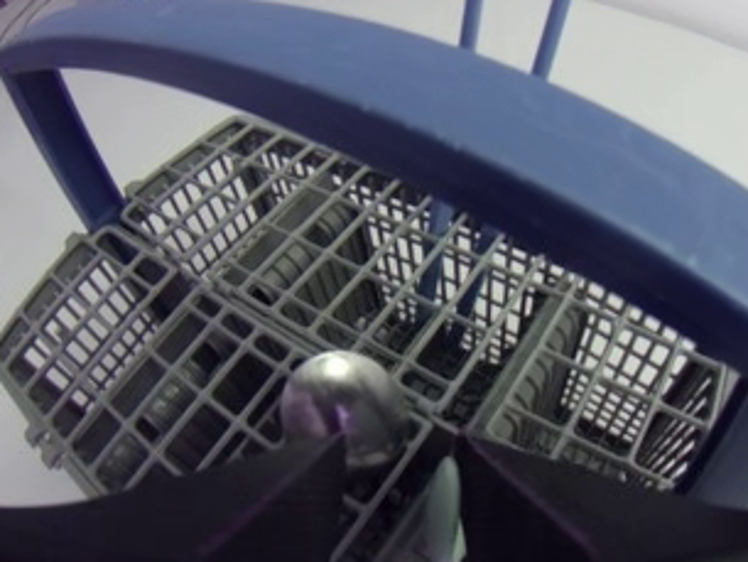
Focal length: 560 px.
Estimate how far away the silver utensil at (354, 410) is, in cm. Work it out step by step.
Physical size ≈ 2.9 cm
Edges: (287, 379), (408, 435)
Size in the image = √((408 - 287)² + (435 - 379)²) = 133 px
Depth = focal length · physical size / size in the image = 560 · 2.9 / 133 = 12.2 cm
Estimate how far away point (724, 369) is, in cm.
13.4
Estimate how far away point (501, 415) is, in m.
0.14
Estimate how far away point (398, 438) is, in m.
0.12
